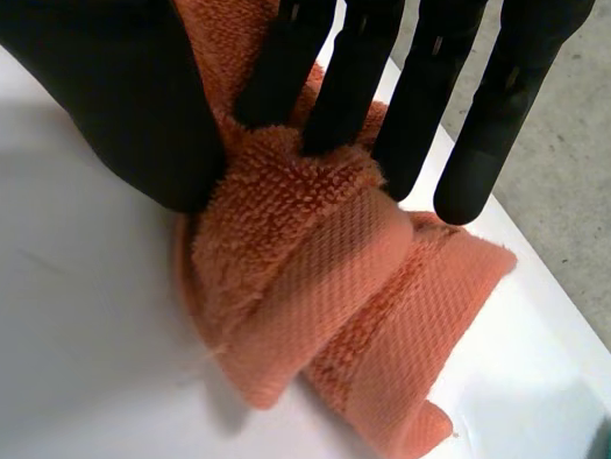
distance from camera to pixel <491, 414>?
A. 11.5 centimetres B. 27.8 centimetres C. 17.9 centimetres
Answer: C.
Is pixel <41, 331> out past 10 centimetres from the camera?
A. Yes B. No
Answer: B.
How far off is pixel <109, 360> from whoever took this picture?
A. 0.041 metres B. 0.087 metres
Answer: B.
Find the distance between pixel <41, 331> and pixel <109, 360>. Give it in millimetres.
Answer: 13 millimetres
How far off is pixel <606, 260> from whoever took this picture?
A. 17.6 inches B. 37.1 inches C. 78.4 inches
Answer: A.
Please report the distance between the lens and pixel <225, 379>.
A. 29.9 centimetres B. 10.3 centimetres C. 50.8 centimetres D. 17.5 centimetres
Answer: B.
